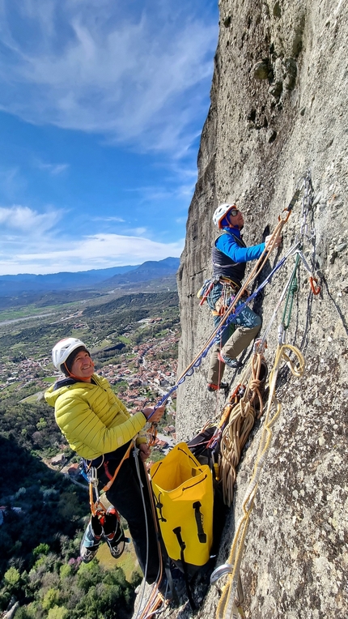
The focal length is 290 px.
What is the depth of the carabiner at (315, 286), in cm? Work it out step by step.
Edges: (311, 275), (316, 295)
Real size ≈ 16.1 cm
Size in the image = √((316 − 311)² + (295 − 275)²) = 21 px
Distance = focal length × real size ÷ size in the image = 290 × 16.1 ÷ 21 = 222.3 cm
